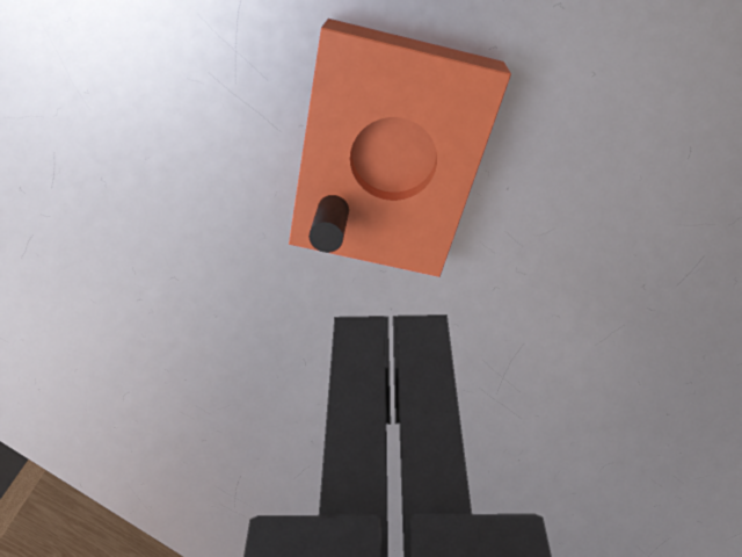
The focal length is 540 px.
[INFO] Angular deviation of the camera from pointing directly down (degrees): 34°
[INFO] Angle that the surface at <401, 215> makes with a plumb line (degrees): 90°
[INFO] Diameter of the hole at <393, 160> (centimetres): 3 cm
